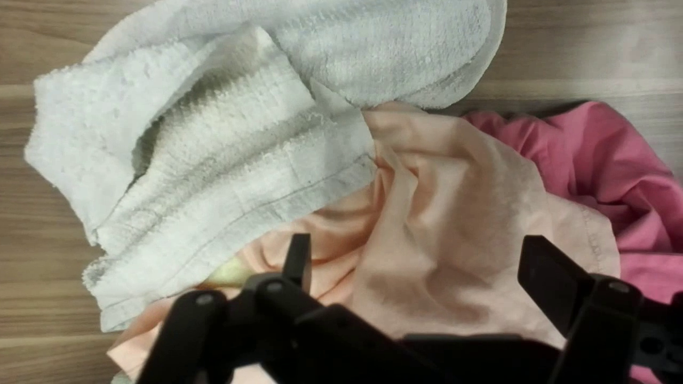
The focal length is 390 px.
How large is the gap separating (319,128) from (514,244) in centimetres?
11.7

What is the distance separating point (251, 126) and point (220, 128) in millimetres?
15

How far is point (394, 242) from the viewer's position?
0.647 feet

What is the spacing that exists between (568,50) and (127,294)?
1.063 feet

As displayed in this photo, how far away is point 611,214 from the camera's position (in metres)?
0.25

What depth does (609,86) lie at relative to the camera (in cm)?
27.3

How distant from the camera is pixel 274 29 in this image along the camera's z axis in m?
0.22

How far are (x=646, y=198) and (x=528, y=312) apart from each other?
0.438ft

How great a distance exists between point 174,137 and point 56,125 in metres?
0.05

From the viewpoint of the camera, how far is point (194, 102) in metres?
0.18

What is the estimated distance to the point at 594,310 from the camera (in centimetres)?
9.8

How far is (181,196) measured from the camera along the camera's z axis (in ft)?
0.69

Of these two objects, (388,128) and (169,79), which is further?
(388,128)

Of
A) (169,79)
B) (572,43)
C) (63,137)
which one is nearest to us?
(169,79)

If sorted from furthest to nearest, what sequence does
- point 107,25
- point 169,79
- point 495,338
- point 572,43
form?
point 572,43 → point 107,25 → point 169,79 → point 495,338

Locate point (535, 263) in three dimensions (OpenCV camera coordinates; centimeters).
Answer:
(7.3, 2.7, 14.9)

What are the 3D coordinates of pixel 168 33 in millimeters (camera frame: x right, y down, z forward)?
(-103, -94, 230)

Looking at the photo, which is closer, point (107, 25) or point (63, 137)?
point (63, 137)

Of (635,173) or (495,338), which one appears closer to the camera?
(495,338)

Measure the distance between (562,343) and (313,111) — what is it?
0.16m

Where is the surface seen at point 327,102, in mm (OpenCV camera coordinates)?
(-9, -52, 222)

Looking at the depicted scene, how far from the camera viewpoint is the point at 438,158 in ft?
0.72

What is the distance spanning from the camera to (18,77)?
0.777ft
